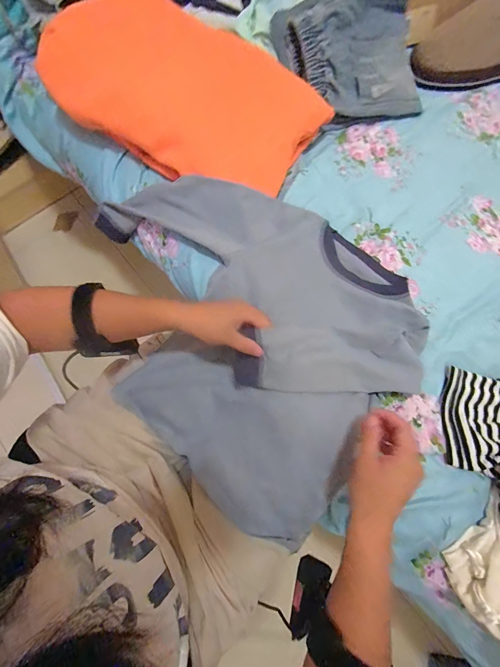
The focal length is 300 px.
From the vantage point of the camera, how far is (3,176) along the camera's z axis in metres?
0.911

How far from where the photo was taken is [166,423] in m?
0.415

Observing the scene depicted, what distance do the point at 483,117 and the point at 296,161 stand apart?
1.204 ft

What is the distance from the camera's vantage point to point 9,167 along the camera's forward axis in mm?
902

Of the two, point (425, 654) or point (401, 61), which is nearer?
point (401, 61)

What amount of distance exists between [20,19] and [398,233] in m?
0.760

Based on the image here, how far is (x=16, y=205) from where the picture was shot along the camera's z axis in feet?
3.196

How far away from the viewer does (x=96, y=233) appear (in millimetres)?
1025

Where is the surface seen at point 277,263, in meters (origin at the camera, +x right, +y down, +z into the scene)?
(0.041, -0.105, 0.446)

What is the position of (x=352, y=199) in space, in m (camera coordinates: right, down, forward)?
(0.172, -0.225, 0.502)

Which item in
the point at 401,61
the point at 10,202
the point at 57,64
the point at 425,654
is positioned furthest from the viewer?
the point at 10,202

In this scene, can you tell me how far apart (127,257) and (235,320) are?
0.904m

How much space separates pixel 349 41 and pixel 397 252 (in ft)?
1.211

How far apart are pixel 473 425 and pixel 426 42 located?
27.09 inches

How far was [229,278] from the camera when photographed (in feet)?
1.448

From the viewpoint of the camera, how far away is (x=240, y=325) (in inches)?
14.10

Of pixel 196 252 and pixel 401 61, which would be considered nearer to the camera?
pixel 196 252

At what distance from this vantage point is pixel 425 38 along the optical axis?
1.849ft

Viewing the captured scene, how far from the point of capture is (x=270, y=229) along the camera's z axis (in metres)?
0.450

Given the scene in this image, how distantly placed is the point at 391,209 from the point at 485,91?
0.324 meters

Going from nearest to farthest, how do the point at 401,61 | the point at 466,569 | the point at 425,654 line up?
the point at 466,569
the point at 401,61
the point at 425,654

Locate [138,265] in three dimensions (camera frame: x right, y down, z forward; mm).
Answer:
(-421, -259, 1126)

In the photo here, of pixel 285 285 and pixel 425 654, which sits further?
pixel 425 654
